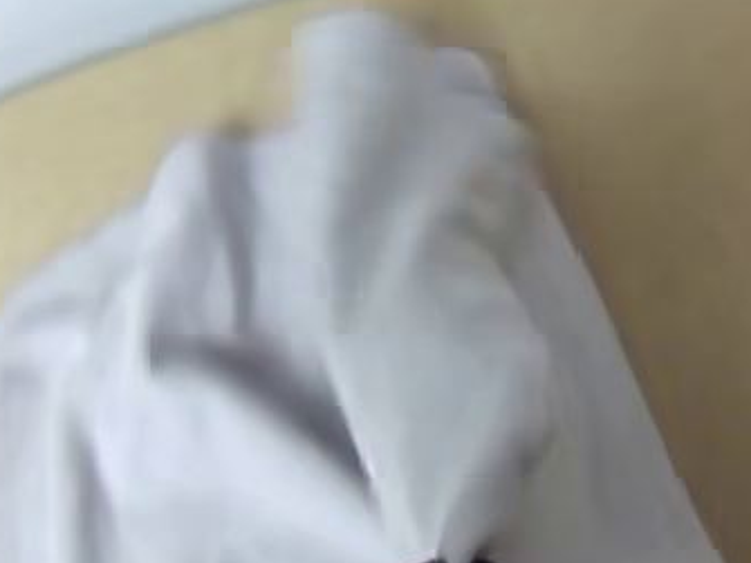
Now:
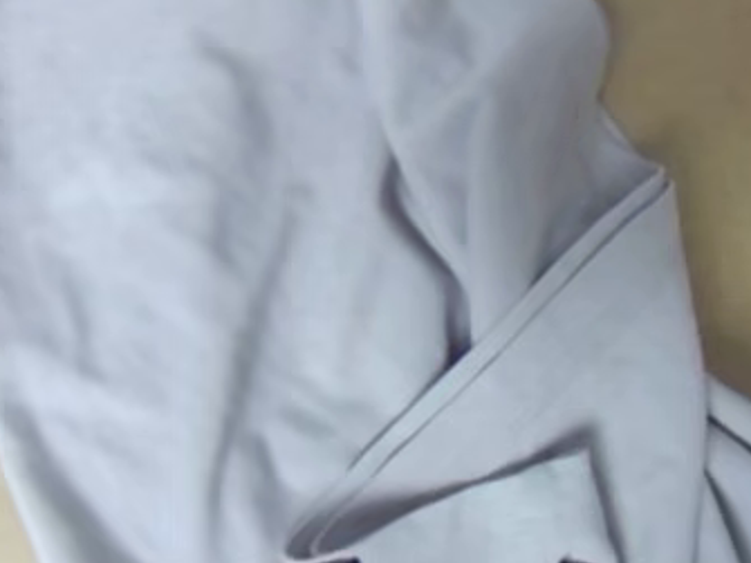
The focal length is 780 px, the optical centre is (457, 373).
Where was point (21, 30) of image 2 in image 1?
out of view
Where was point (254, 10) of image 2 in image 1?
out of view
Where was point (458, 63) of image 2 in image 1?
[112, 502]
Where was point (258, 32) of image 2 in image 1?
out of view
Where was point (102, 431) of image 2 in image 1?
out of view
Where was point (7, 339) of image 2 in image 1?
out of view
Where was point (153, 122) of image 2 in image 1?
out of view
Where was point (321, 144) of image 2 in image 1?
out of view
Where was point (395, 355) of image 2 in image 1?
out of view
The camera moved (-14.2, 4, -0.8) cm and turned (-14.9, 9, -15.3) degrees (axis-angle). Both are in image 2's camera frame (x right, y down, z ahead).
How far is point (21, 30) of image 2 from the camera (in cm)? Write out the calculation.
Same point in image 1: out of view, so can't triangulate
Estimated depth ~ 19.0 cm
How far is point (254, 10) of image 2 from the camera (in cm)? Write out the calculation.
Same point in image 1: out of view, so can't triangulate
Estimated depth ~ 20.1 cm
